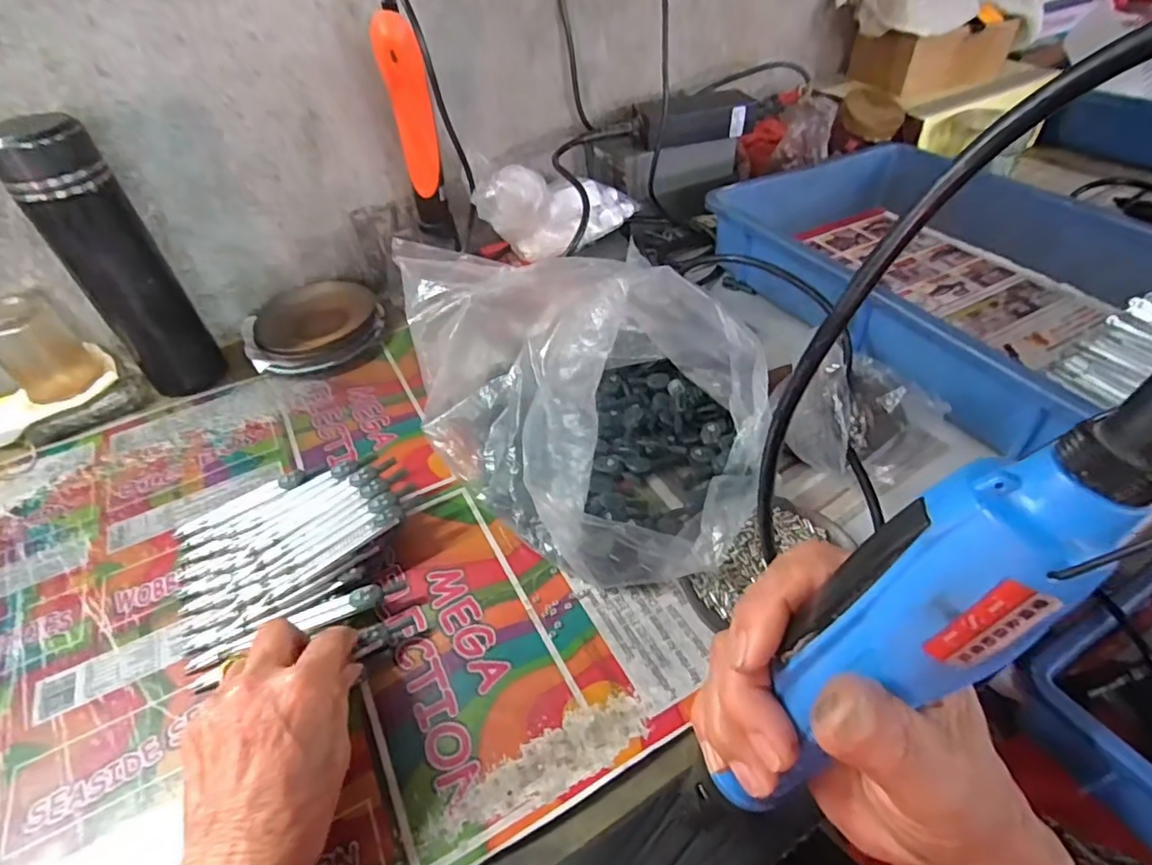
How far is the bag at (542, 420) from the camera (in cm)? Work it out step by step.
Edge pixels: (424, 413), (768, 413)
Real size ~ 26.0 cm
Size in pixels = 768 - 424 = 344 px
Focal length ~ 580 px
Depth = focal length * real size / size in pixels = 580 * 26.0 / 344 = 43.8 cm
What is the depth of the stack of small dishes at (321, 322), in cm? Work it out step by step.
Edge pixels: (245, 353), (384, 308)
Real size ~ 14.9 cm
Size in pixels = sqrt((384 - 245)**2 + (353 - 308)**2) = 146 px
Depth = focal length * real size / size in pixels = 580 * 14.9 / 146 = 59.2 cm
